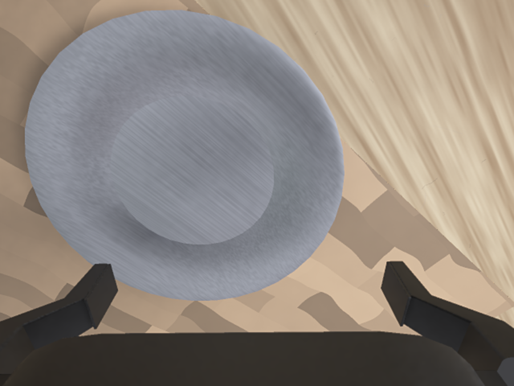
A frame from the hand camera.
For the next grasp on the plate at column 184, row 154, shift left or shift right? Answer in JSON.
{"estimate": "left"}
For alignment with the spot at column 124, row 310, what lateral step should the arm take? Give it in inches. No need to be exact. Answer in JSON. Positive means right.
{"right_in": -3}
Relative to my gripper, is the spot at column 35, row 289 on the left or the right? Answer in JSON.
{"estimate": "left"}
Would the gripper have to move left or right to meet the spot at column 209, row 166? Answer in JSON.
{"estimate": "left"}
